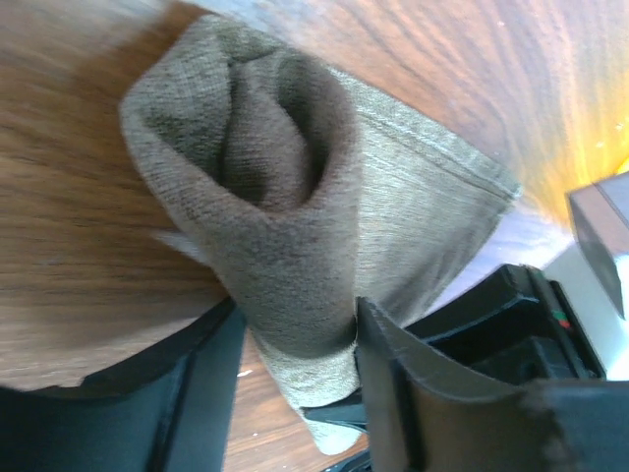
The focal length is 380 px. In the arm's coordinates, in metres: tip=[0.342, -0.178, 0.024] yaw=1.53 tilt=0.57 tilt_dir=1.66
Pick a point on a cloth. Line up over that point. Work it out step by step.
Cloth: at (319, 194)
Spot straight below the gripper: (282, 279)
Offset right in the picture ≈ -0.004 m
Offset up in the picture ≈ 0.065 m
Picture right, in the arm's axes = (cos(yaw), sin(yaw)) = (cos(1.53), sin(1.53)) = (0.041, 0.999)
Picture up, in the arm's axes = (-sin(yaw), cos(yaw)) = (-0.999, 0.041)
Move = offset right * picture right + offset up * picture up = -0.004 * (0.041, 0.999) + 0.065 * (-0.999, 0.041) = (-0.065, -0.001) m
New position = tip + move = (0.342, -0.178) + (-0.065, -0.001) = (0.277, -0.179) m
Distance to move = sqrt((-0.065)^2 + (-0.001)^2) = 0.065 m
Lined up before the move (within 0.02 m)? 0.065 >= 0.02, so no
